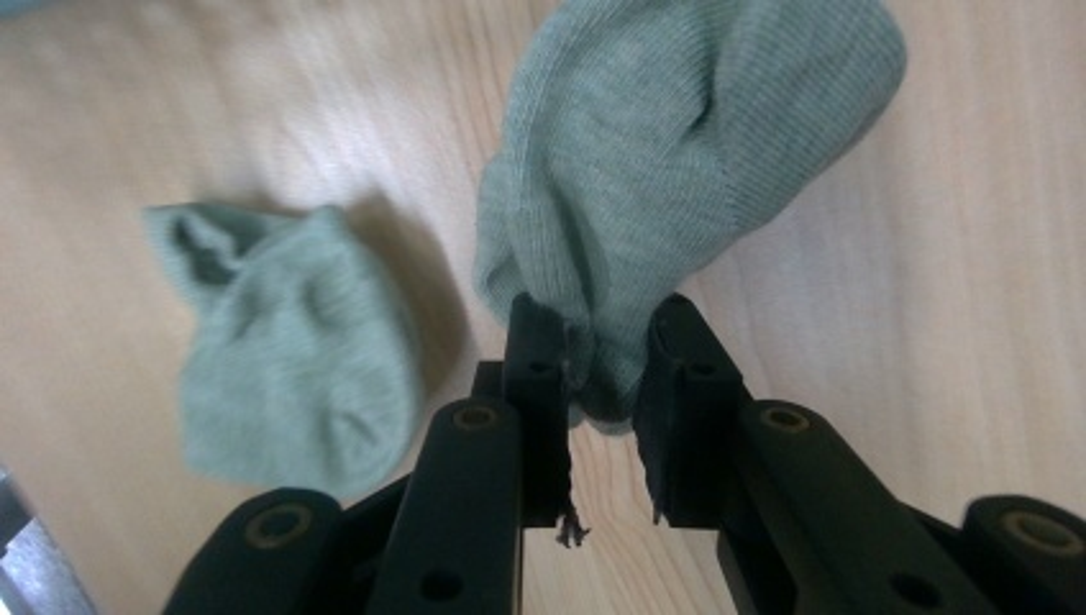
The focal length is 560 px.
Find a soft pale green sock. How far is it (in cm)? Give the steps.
Position in the image: (300, 377)
Edge pixels: (188, 363), (410, 326)
Size in pixels = sqrt((410 - 188)**2 + (363 - 326)**2) = 225 px
True size ~ 6.2 cm
Depth = focal length * true size / size in pixels = 560 * 6.2 / 225 = 15.4 cm
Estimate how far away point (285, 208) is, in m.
0.155
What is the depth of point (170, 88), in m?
0.145
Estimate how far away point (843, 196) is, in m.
0.160
